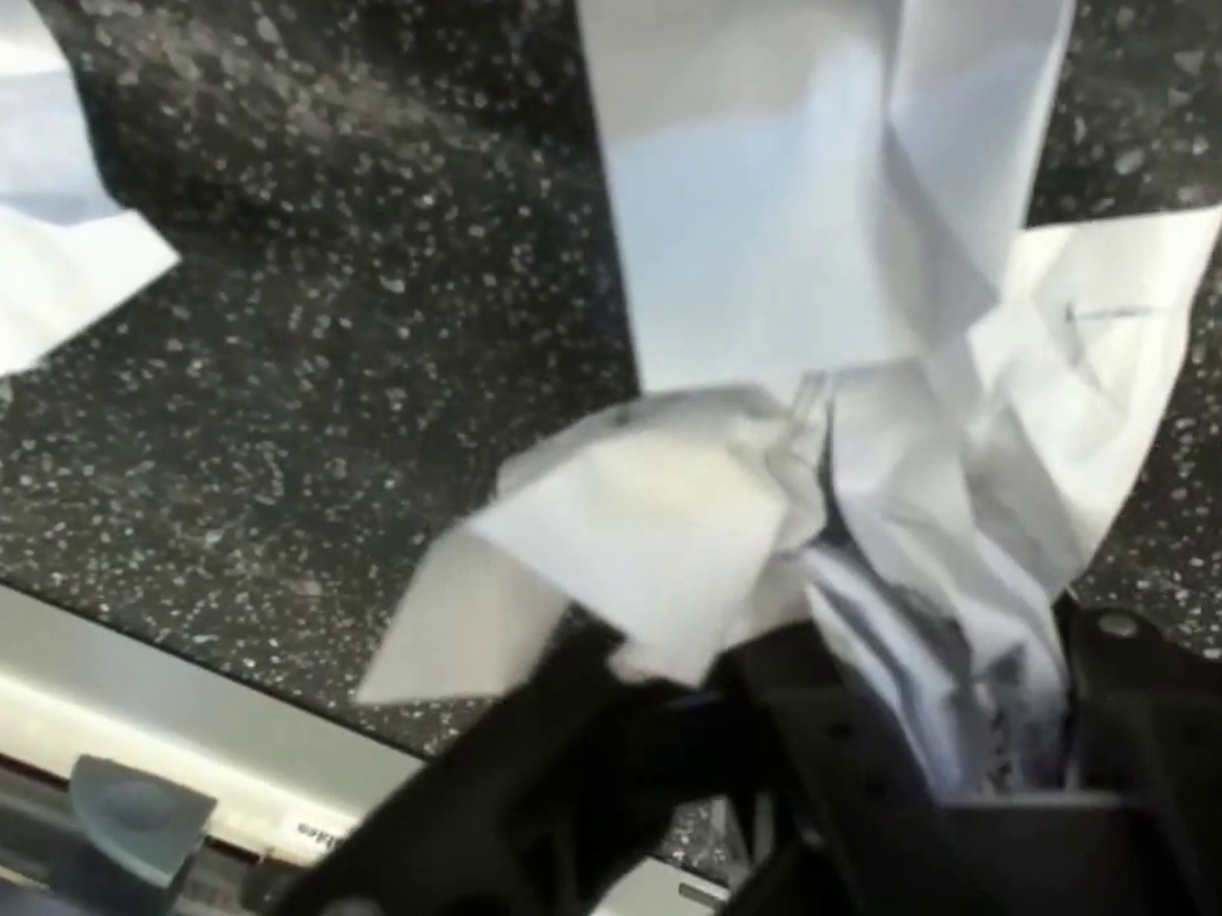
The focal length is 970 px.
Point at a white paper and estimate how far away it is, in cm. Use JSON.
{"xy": [827, 94], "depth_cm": 8.8}
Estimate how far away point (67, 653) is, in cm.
21.0
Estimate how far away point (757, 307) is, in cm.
8.6
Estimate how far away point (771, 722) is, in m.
0.099
